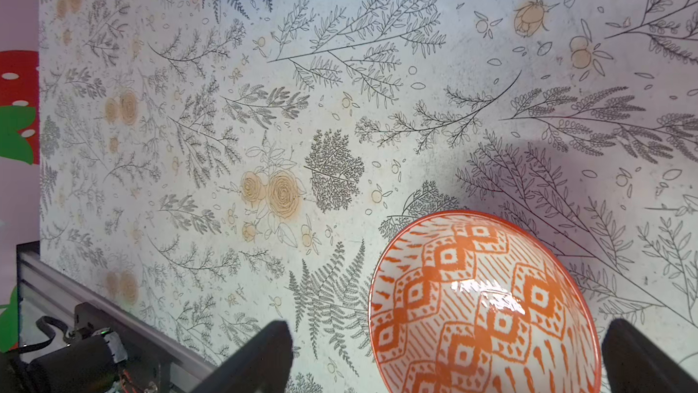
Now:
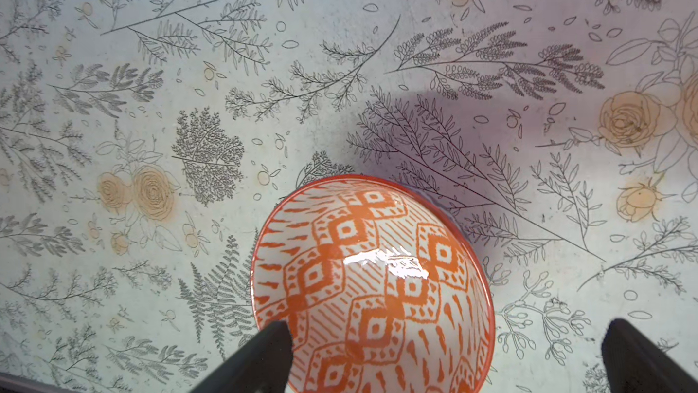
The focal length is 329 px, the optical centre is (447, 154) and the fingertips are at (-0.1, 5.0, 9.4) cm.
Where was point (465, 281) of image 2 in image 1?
[560, 328]
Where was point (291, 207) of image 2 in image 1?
[416, 230]
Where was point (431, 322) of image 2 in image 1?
[519, 362]
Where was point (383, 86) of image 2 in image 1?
[496, 131]
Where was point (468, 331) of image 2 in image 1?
[562, 380]
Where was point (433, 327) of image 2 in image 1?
[520, 367]
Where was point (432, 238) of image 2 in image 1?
[529, 279]
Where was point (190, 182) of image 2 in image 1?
[315, 190]
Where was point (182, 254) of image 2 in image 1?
[297, 251]
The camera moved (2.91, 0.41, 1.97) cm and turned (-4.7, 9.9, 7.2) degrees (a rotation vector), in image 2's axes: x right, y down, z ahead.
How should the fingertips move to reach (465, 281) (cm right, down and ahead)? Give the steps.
Same point in image 1: (560, 328)
Lens distortion: small
Corrected for the turn = (560, 328) rotated by (4.7, -9.9, -7.2) degrees = (514, 277)
Parallax in x = 514 - 465 = 49 px
Pixels from centre = 514 - 447 = 67 px
Depth = (focal length * move right - pixels from centre * move ahead) / parallax = (329 * 2.91 - 67 * 1.97) / 49 = (957.39 - 131.99) / 49 = 825.4 / 49 = 16.8 cm
Right of the camera: about 0.9 cm
Down from the camera: about 6.1 cm
Offset = (right, down, depth) - fingertips = (0.9, 6.1, 16.8) - (-0.1, 5.0, 9.4) = (1.0, 1.1, 7.4) cm
Would closing now pinch that exact spot? no
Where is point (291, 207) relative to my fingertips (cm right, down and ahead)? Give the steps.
Same point in image 1: (416, 230)
Lens distortion: small
Corrected for the turn = (416, 230) rotated by (4.7, -9.9, -7.2) degrees = (367, 211)
Parallax in x = 367 - 291 = 76 px
Pixels from centre = 367 - 447 = -80 px
Depth = (focal length * move right - pixels from centre * move ahead) / parallax = (329 * 2.91 - (-80) * 1.97) / 76 = (957.39 - (-157.6)) / 76 = 1114.99 / 76 = 14.7 cm
Right of the camera: about -7.0 cm
Down from the camera: about 2.2 cm
Offset = (right, down, depth) - fingertips = (-7.0, 2.2, 14.7) - (-0.1, 5.0, 9.4) = (-6.9, -2.8, 5.3) cm
Would closing now pinch that exact spot? no
